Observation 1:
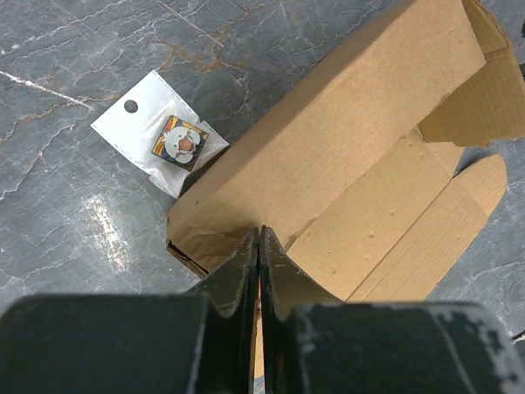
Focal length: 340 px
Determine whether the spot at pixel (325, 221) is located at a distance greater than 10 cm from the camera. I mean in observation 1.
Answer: Yes.
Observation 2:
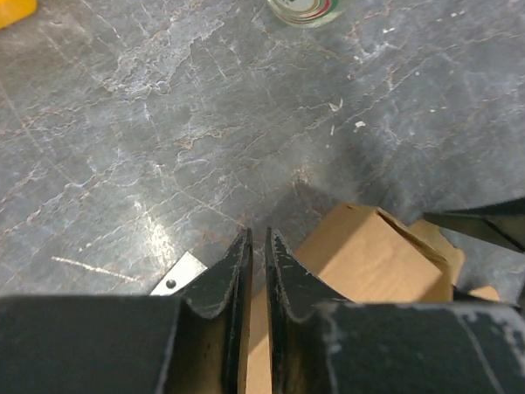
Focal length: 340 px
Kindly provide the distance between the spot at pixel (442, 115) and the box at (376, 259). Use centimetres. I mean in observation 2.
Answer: 16.3
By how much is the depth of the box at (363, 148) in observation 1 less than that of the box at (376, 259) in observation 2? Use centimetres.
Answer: 2.8
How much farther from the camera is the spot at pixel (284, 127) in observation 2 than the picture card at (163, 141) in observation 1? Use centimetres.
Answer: 5.8
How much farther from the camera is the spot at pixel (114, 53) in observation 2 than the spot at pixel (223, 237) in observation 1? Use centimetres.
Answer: 9.2
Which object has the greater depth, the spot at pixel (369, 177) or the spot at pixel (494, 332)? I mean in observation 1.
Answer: spot at pixel (369, 177)
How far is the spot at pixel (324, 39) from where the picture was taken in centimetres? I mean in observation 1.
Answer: 23.6
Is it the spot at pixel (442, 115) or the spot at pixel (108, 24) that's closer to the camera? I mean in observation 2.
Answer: spot at pixel (108, 24)
